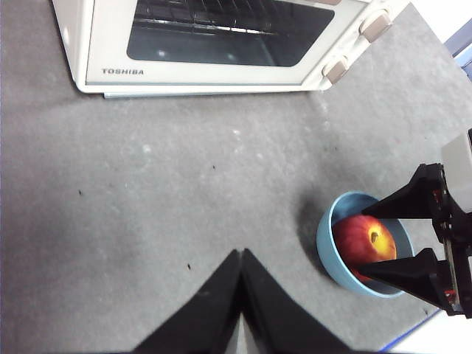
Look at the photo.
Which side of the gripper, right or left, faces toward the apple in the camera image?
1: left
2: right
Answer:
2
Which half of the photo, right or left, would you crop off to get rid of the blue strip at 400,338?
1: right
2: left
Answer:
1
When adding a border on one side to centre the bowl at 349,203, which side is left without a border, right or left?
1: right
2: left
Answer:
2
If you read the photo like a line of English text, does the bowl at 349,203 come after or before the middle?
1: after
2: before
Answer:
1
